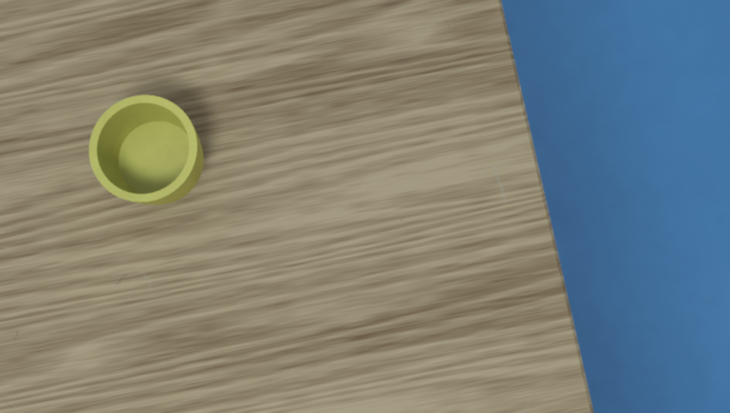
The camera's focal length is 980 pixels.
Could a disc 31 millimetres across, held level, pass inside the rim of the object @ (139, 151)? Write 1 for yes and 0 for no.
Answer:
1
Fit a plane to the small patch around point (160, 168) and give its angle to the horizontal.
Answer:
roughly 0°
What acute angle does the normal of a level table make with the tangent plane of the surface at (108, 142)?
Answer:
roughly 6°
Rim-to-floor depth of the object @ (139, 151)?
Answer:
roughly 30 millimetres
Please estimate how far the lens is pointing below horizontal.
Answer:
roughly 82°
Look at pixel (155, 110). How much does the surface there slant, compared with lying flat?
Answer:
roughly 85°
